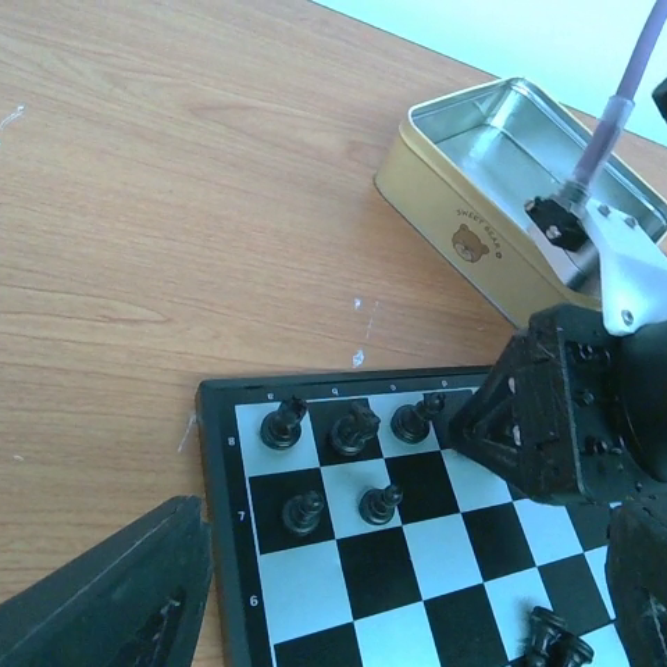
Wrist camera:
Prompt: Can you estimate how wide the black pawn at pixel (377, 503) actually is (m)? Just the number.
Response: 0.015

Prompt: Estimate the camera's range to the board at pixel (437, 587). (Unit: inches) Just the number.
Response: 9.1

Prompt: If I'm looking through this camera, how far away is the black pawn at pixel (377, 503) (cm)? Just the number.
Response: 23.1

